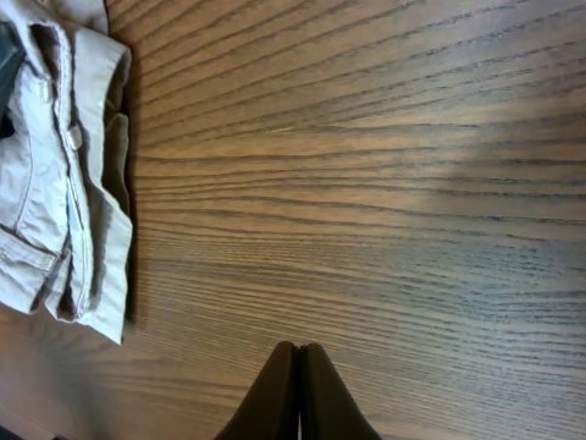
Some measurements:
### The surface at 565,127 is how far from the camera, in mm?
About 131 mm

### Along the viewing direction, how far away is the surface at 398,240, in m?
About 0.177 m

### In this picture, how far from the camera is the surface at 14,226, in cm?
About 30.4 cm

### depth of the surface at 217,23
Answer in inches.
About 7.2 in

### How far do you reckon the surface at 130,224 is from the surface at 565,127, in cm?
About 24.1 cm

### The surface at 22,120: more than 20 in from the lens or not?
Nope

